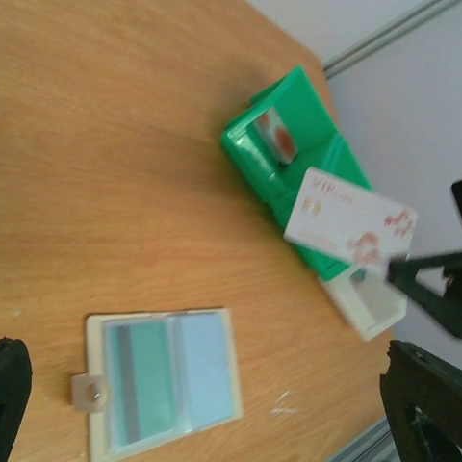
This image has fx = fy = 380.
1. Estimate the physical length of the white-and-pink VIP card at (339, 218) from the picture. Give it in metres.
0.082 m
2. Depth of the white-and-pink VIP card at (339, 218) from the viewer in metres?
0.251 m
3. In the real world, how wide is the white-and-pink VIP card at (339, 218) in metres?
0.051 m
